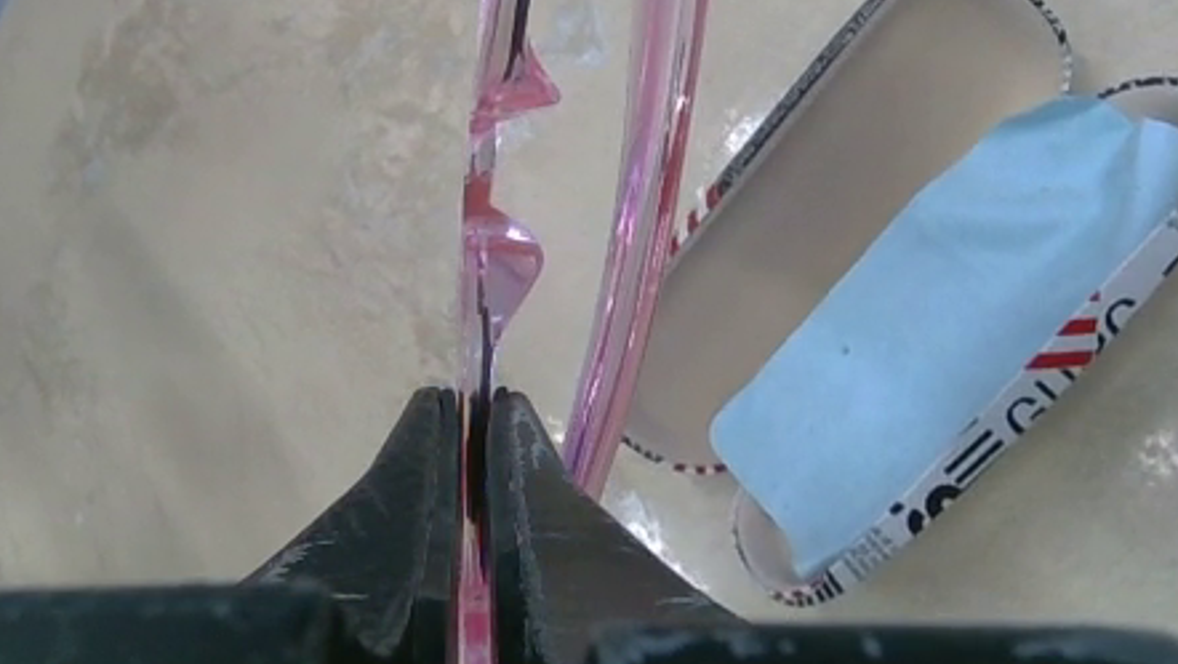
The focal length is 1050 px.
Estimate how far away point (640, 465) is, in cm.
33.5
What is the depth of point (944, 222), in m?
0.282
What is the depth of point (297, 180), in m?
0.447
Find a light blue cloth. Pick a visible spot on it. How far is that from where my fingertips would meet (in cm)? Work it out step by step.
Where the fingertips would meet: at (477, 414), depth ~ 14.9 cm
Light blue cloth: at (960, 292), depth ~ 27.7 cm
Ahead = object depth - fingertip depth = 27.7 - 14.9 = 12.8 cm
Right of the fingertips ~ 12.7 cm
Down from the fingertips ~ -1.7 cm
Straight-line distance = sqrt(ahead**2 + right**2 + down**2) = sqrt(12.8**2 + 12.7**2 + (-1.7)**2) = 18.1 cm
